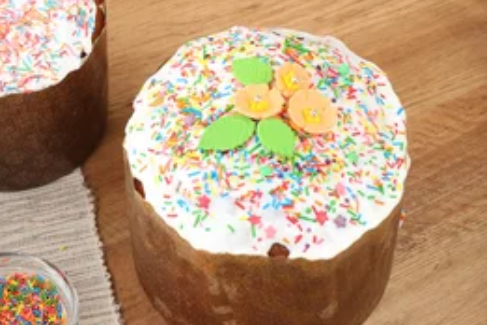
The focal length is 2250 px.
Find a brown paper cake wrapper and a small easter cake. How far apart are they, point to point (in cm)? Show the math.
Brown paper cake wrapper: at (258, 288), depth ≈ 111.5 cm
Small easter cake: at (267, 191), depth ≈ 109.5 cm
Gap in the image plane ≈ 4.9 cm
Depth gap = 111.5 − 109.5 = 2.0 cm
Straight-line distance = √(gap in the image plane² + depth gap²) = √(4.9² + 2.0²) = 5.3 cm
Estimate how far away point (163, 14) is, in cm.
130.1
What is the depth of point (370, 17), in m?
1.290
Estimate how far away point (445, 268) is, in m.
1.177
